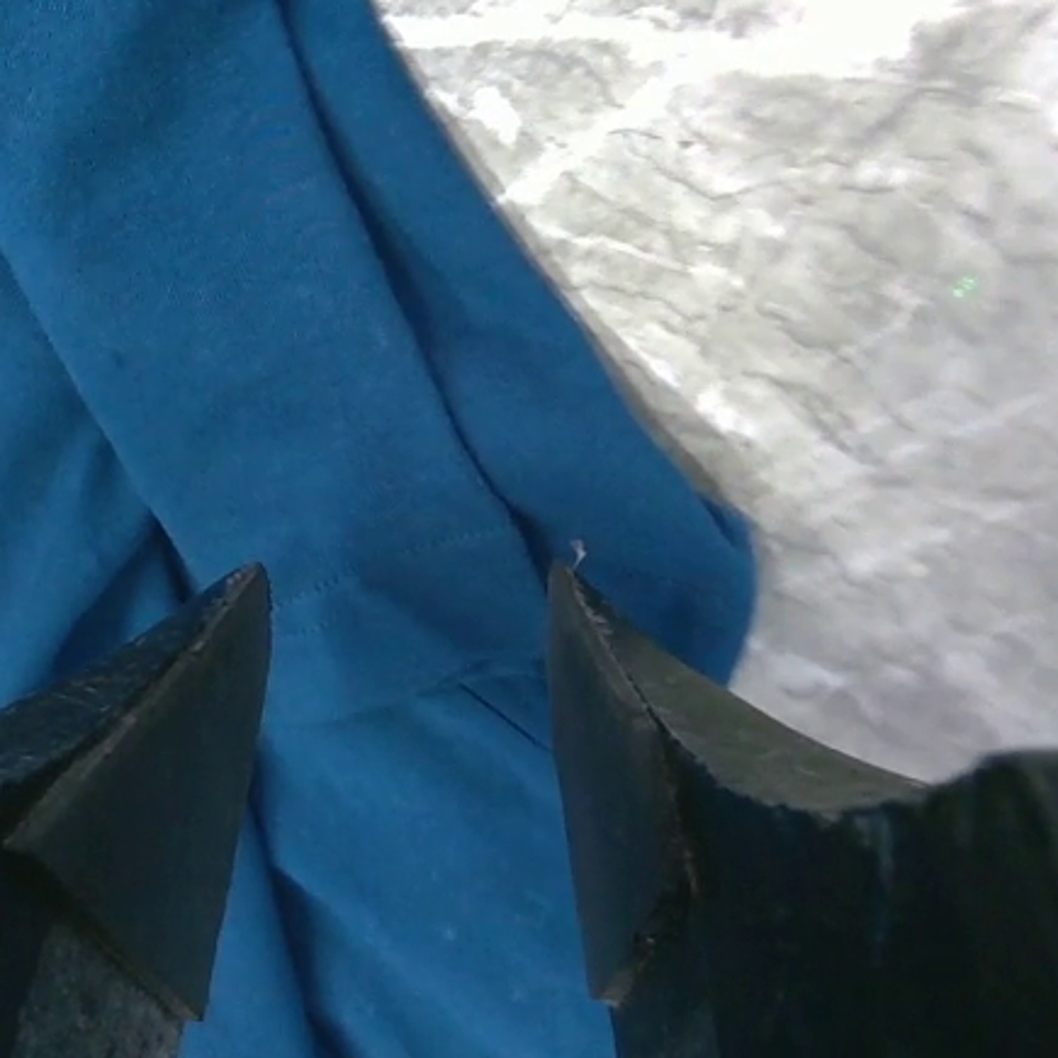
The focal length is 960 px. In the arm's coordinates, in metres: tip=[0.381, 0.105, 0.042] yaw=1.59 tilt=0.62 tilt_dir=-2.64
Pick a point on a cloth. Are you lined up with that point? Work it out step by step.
Cloth: at (152, 251)
Going straight down, the gripper lands at: (442, 544)
Offset right in the image ≈ -0.046 m
Offset up in the image ≈ 0.050 m
Image right, in the arm's axes = (cos(yaw), sin(yaw)) = (cos(1.59), sin(1.59)) = (-0.019, 1.000)
Image up, in the arm's axes = (-sin(yaw), cos(yaw)) = (-1.000, -0.019)
Move = offset right × image right + offset up × image up = -0.046 × (-0.019, 1.000) + 0.050 × (-1.000, -0.019) = (-0.049, -0.047) m
New position = tip + move = (0.381, 0.105) + (-0.049, -0.047) = (0.332, 0.058) m
Distance to move = √((-0.049)² + (-0.047)²) = 0.068 m
Lined up (within 0.02 m)? 0.068 ≥ 0.02, so no
